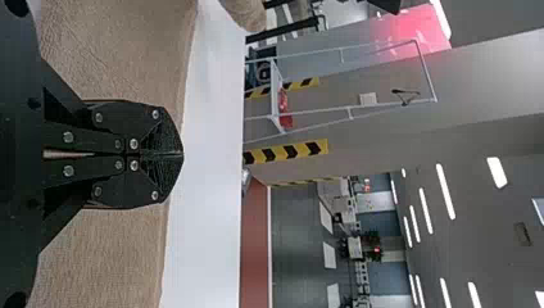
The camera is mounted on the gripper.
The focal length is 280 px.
Query: I'd like the distance from the camera to the point at (530, 145). (Unit: meters) No need to be exact.
Result: About 2.2 m.
Query: Which is the far one, the point at (356, 100) or the point located at (102, 256)?
Result: The point at (356, 100).
Query: What's the camera's distance to the point at (261, 67) (meters)? No need to be exact.
Result: About 2.8 m.
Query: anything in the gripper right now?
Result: No, nothing visible
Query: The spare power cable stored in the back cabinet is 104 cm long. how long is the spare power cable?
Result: The spare power cable is 104 cm long.
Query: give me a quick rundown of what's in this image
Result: A wrist camera view turned on its side shows a black gripper by a tan textured surface with a white edge, and a large indoor space with ceiling lights, a metal rail and yellow-black striped markings behind it.
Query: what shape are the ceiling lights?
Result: They're long, thin rectangular strips.
